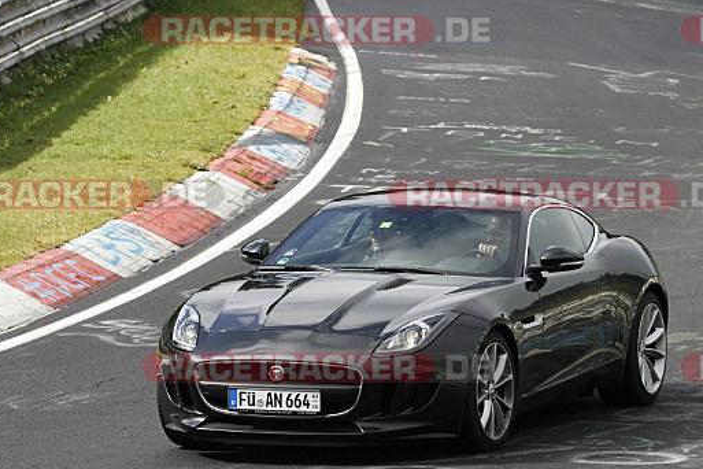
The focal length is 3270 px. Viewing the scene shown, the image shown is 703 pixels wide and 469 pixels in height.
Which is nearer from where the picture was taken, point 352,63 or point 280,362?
point 280,362

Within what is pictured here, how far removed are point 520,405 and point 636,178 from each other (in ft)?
52.3

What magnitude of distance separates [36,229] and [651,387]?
29.9 ft

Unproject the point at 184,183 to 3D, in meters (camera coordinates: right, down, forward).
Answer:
(-1.59, -0.49, 31.06)

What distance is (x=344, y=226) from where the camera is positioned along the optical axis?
1923 cm

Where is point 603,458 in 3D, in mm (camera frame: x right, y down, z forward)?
(1261, 1120, 16358)

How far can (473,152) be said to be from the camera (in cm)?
3539

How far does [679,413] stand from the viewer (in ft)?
62.4

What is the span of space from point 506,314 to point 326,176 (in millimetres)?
15917

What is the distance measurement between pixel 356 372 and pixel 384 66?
93.3ft

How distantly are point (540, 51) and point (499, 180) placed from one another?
14.7 metres

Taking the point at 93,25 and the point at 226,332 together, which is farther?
the point at 93,25

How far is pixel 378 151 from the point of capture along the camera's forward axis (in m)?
35.4

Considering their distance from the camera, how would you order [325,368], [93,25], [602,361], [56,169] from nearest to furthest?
[325,368], [602,361], [56,169], [93,25]

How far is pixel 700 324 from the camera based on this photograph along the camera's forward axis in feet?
76.5

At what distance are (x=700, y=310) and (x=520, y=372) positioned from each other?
6.91 metres

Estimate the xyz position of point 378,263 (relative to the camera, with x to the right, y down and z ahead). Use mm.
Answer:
(154, 166, 18393)

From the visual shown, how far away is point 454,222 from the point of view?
747 inches

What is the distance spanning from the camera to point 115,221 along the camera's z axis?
28372 mm

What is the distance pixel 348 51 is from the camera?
45.7 m

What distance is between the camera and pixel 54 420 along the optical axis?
59.7 ft

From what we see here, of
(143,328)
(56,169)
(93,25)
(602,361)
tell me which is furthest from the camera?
(93,25)

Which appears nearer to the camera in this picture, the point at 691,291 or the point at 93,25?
the point at 691,291
